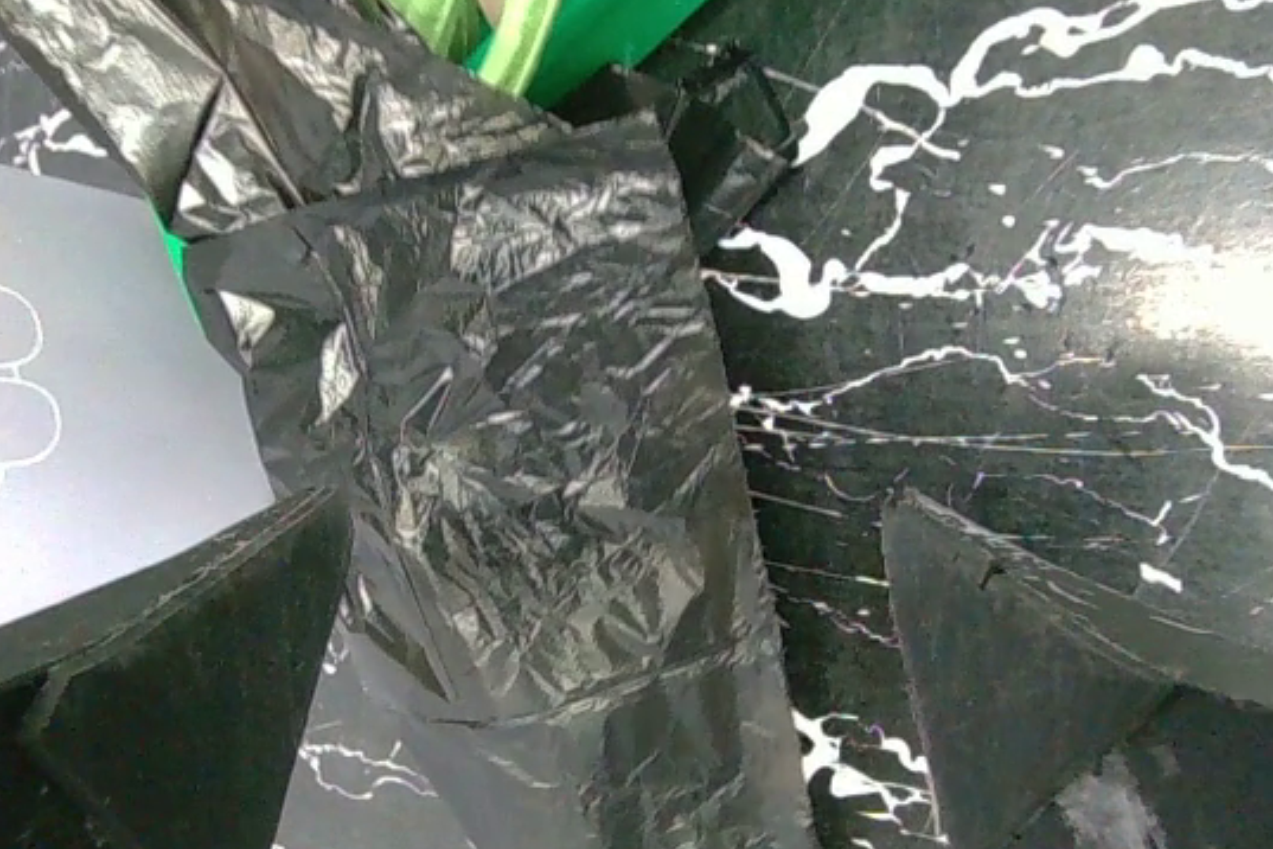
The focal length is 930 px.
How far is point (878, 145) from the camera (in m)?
0.235
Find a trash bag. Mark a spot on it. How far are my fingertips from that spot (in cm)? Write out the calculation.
Where the fingertips would meet: at (610, 506), depth ≈ 14.9 cm
Trash bag: at (446, 283), depth ≈ 19.3 cm
Ahead = object depth − fingertip depth = 19.3 − 14.9 = 4.4 cm
Right of the fingertips ≈ -3.5 cm
Down from the fingertips ≈ -4.1 cm
Distance = √(ahead² + right² + down²) = √(4.4² + (-3.5)² + (-4.1)²) = 7.0 cm
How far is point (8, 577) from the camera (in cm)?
27.1
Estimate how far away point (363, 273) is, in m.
0.192
